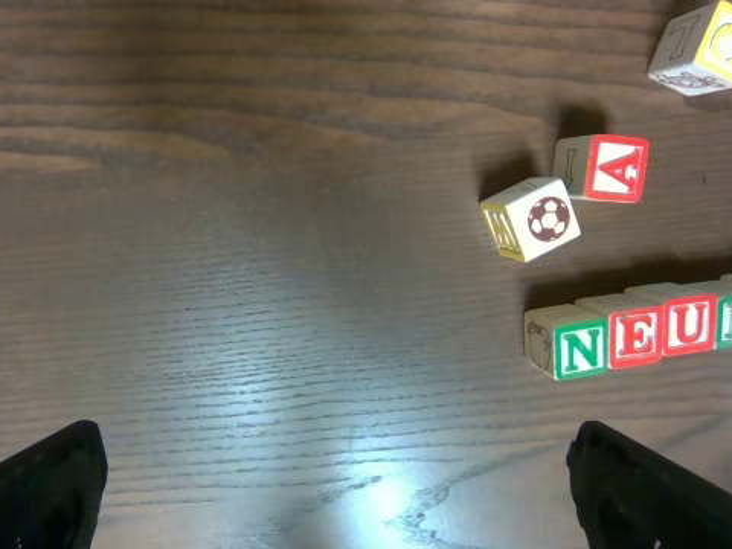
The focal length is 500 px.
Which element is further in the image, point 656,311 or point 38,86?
point 656,311

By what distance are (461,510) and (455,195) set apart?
0.594 ft

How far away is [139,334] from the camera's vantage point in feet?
0.788

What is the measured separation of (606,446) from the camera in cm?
8.4

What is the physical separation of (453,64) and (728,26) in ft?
0.408

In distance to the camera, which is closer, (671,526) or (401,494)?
(671,526)

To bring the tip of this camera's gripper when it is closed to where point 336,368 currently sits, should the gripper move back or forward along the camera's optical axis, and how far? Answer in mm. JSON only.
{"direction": "forward", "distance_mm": 168}

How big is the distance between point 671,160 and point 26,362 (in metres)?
0.353

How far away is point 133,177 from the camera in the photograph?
0.746ft

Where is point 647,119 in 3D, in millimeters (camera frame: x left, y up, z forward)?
(-149, 82, 272)

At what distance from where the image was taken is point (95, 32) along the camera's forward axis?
0.214m

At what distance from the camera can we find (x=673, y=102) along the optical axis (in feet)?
0.897

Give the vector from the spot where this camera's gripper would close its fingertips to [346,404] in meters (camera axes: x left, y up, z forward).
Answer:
(0.003, -0.036, 0.172)

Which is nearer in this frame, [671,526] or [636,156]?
[671,526]

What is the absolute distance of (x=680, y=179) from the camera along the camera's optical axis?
11.09 inches

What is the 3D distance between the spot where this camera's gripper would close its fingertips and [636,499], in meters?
0.051

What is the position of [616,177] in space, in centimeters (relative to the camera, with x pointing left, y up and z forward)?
(-11.8, 4.6, 24.1)

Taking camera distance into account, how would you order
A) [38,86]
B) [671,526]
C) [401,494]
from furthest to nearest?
[401,494], [38,86], [671,526]

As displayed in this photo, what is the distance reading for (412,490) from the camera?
283 millimetres

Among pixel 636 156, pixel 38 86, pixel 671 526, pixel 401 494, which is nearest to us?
pixel 671 526

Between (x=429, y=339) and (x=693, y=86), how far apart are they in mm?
186

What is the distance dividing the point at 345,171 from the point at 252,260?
64 mm

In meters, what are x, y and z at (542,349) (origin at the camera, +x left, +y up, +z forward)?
(-0.089, -0.038, 0.258)

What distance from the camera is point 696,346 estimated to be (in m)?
0.263

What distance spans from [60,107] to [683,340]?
1.062 feet

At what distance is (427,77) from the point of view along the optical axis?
0.246m

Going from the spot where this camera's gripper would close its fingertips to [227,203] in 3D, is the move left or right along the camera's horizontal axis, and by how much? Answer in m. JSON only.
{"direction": "left", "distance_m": 0.060}
